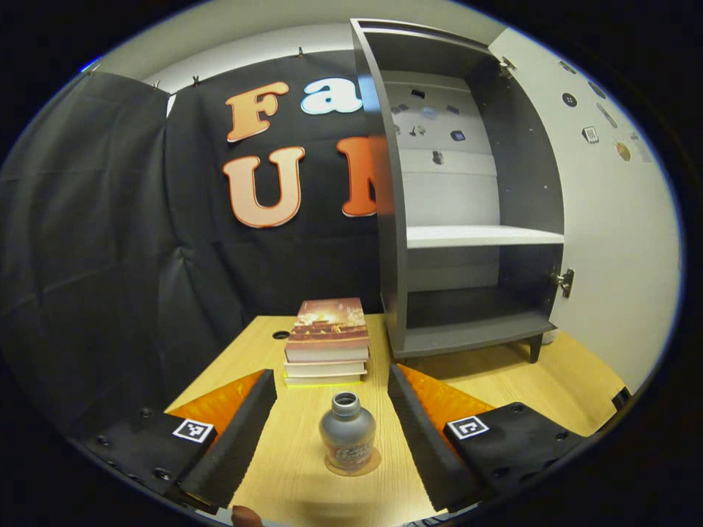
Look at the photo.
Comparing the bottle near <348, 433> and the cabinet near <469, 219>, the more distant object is the cabinet.
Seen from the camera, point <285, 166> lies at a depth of 75.2 cm.
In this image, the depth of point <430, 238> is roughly 33.8 cm.
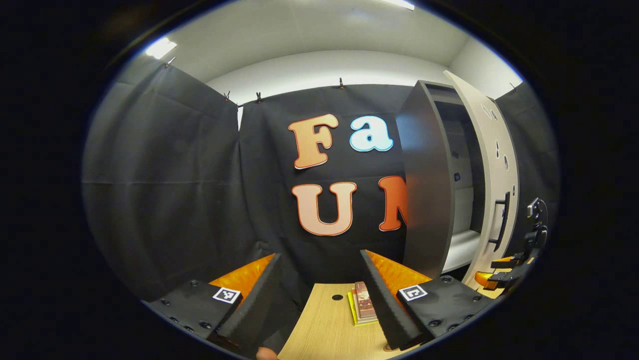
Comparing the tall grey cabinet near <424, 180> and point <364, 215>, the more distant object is point <364, 215>.
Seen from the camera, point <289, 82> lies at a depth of 104.1 cm.
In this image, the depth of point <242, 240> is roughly 73.9 cm.
